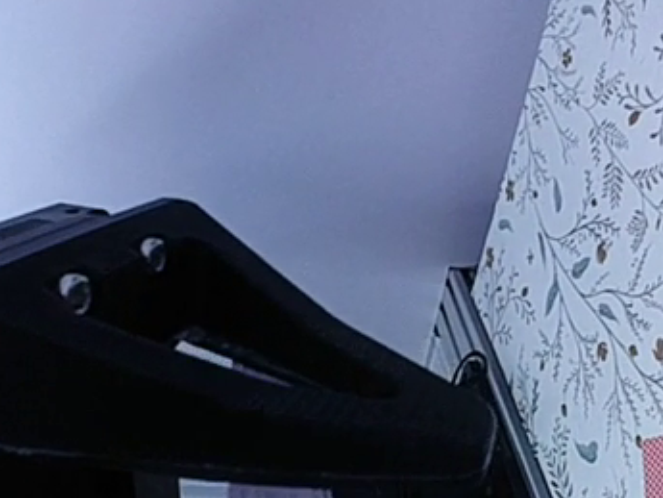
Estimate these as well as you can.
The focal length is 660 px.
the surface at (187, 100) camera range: 53.6 centimetres
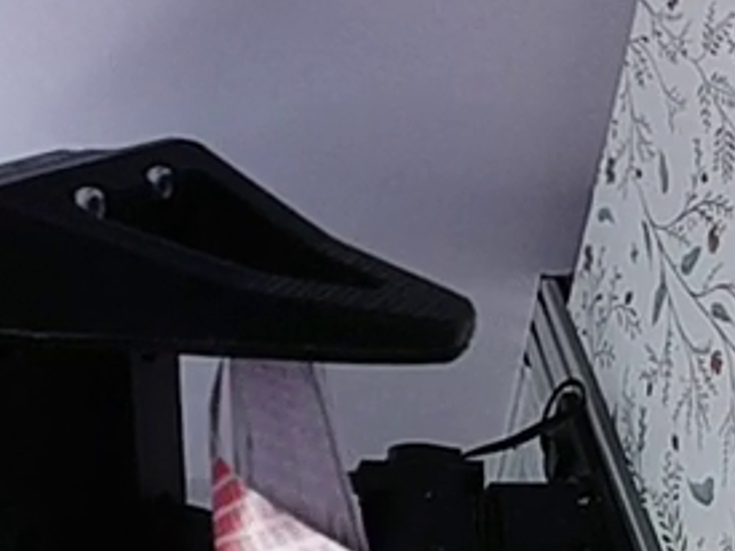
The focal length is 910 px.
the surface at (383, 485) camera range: 47.4 centimetres
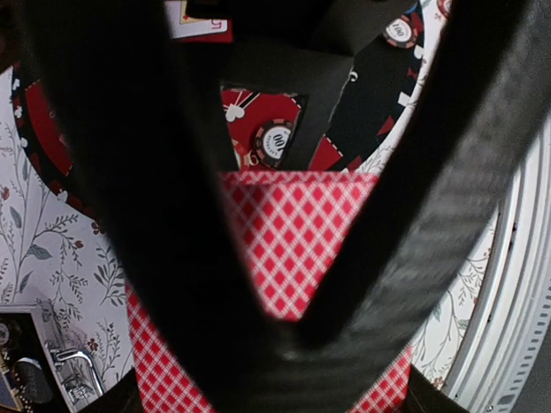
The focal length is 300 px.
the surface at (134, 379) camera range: 6.5 centimetres
